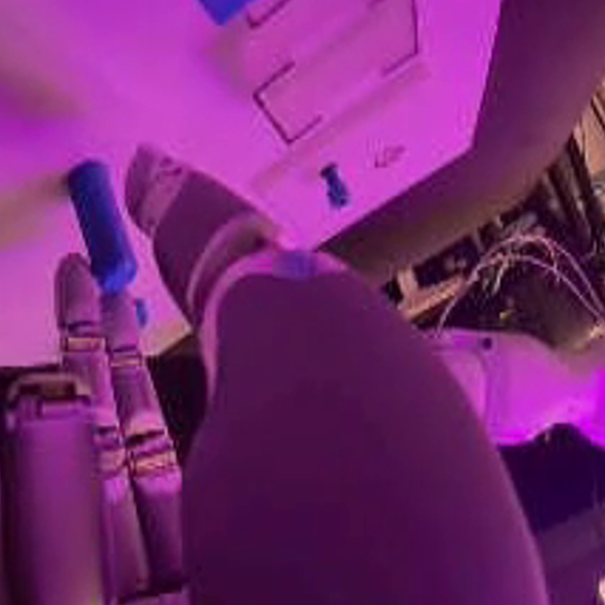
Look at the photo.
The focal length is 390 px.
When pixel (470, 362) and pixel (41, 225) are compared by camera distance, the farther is pixel (470, 362).
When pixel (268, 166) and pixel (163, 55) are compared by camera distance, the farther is pixel (268, 166).
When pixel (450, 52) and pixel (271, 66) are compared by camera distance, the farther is pixel (450, 52).
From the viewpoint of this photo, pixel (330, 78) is 15.3 centimetres away.
